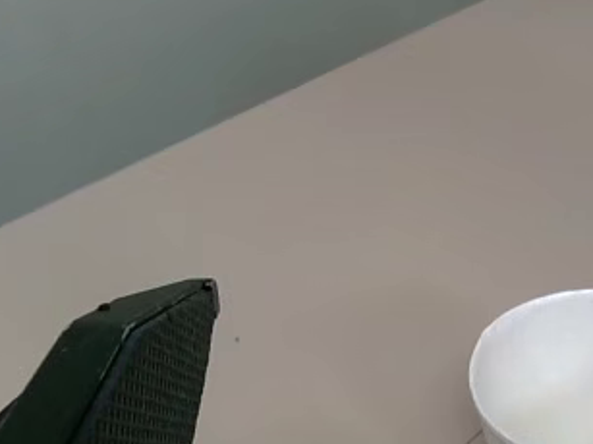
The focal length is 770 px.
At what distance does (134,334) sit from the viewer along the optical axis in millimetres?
79

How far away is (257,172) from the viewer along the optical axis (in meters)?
0.544

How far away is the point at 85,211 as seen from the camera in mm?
559

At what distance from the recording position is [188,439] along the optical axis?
0.093 meters

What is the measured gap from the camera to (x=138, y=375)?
0.077 metres

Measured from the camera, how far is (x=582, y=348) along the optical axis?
22.5cm

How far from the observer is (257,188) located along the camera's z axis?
0.523 m

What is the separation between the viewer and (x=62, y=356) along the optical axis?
76mm
